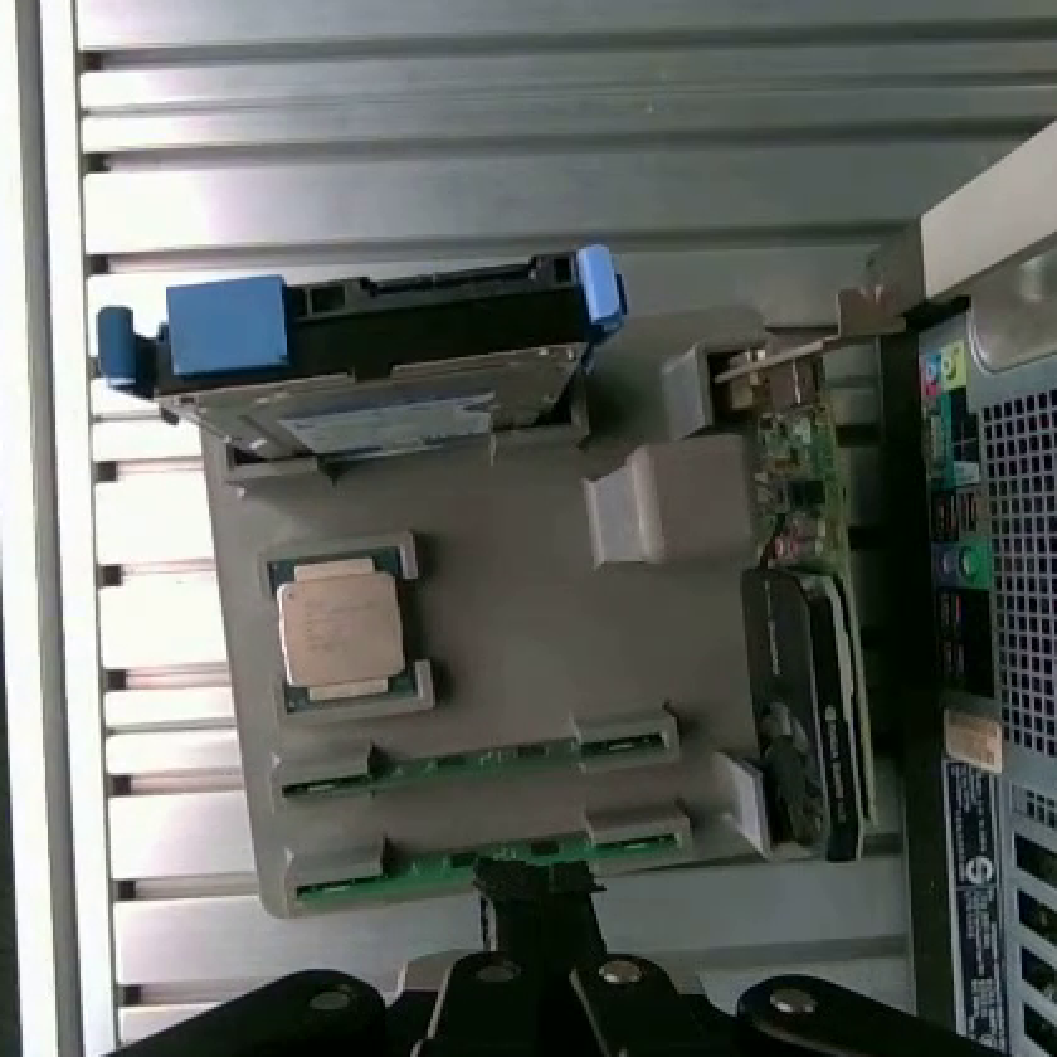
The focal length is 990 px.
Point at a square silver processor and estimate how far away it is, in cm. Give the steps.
Pixel: (341, 605)
Edge pixels: (333, 561), (348, 696)
Apparent size = √((348 − 333)² + (696 − 561)²) = 136 px
Real size ≈ 4.9 cm
Depth = focal length × real size ÷ apparent size = 990 × 4.9 ÷ 136 = 35.7 cm
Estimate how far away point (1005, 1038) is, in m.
0.363
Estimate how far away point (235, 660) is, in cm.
37.1
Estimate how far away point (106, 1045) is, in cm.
37.2
